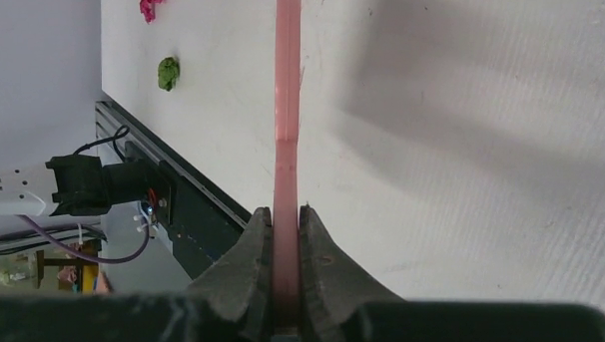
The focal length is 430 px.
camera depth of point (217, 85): 19 inches.
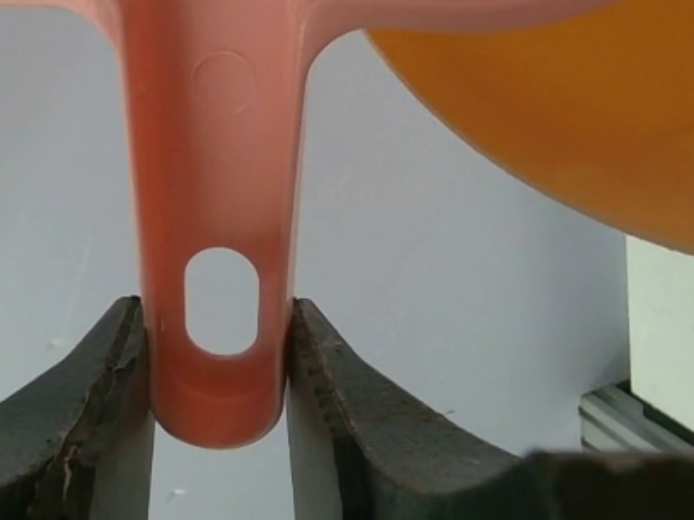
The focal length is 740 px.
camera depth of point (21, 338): 16 inches.
